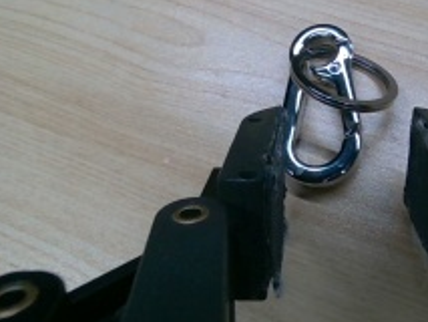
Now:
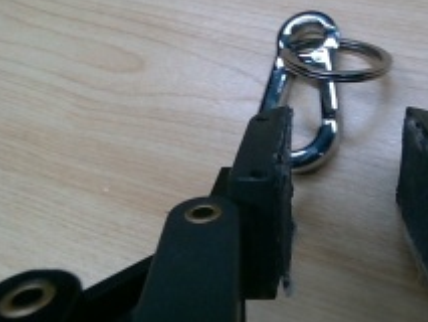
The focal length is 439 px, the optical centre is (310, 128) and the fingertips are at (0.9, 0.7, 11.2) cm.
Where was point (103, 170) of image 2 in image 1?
[163, 141]
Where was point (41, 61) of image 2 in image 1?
[95, 27]
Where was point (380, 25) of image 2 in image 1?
out of view
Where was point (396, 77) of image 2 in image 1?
out of view
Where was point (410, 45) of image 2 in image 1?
out of view
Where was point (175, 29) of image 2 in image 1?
[237, 6]
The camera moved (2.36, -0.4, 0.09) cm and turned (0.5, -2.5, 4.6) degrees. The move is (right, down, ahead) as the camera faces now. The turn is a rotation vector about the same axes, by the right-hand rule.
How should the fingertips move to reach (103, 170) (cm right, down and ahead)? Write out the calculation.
Match in image 1: (163, 141)
Lens distortion: small
With the camera's turn undone = (163, 141) rotated by (-0.5, 2.5, -4.6) degrees = (186, 155)
Parallax in x = 186 - 103 = 83 px
Pixels from centre = 186 - 310 = -124 px
Depth = (focal length · move right - pixels from centre · move ahead) / parallax = (439 · 2.36 - (-124) · 0.09) / 83 = (1036.04 - (-11.16)) / 83 = 1047.2 / 83 = 12.6 cm
Right of the camera = (x - centre x) · depth / focal length = (103 - 310) · 12.6 / 439 = -5.9 cm
Down from the camera = (y - centre y) · depth / focal length = (170 - 128) · 12.6 / 439 = 1.2 cm
From the fingertips = (right, down, depth) - fingertips = (-5.9, 1.2, 12.6) - (0.9, 0.7, 11.2) = (-6.8, 0.5, 1.4) cm
Would the fingertips close on that exact spot? no
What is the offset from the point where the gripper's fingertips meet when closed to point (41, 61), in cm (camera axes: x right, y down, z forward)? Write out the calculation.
Match in image 1: (95, 27)
Lens distortion: small
With the camera's turn undone = (95, 27) rotated by (-0.5, 2.5, -4.6) degrees = (112, 49)
Parallax in x = 112 - 41 = 71 px
Pixels from centre = 112 - 310 = -198 px
Depth = (focal length · move right - pixels from centre · move ahead) / parallax = (439 · 2.36 - (-198) · 0.09) / 71 = (1036.04 - (-17.82)) / 71 = 1053.86 / 71 = 14.8 cm
Right of the camera = (x - centre x) · depth / focal length = (41 - 310) · 14.8 / 439 = -9.1 cm
Down from the camera = (y - centre y) · depth / focal length = (61 - 128) · 14.8 / 439 = -2.3 cm
From the fingertips = (right, down, depth) - fingertips = (-9.1, -2.3, 14.8) - (0.9, 0.7, 11.2) = (-10.0, -3.0, 3.6) cm
Would the fingertips close on that exact spot? no
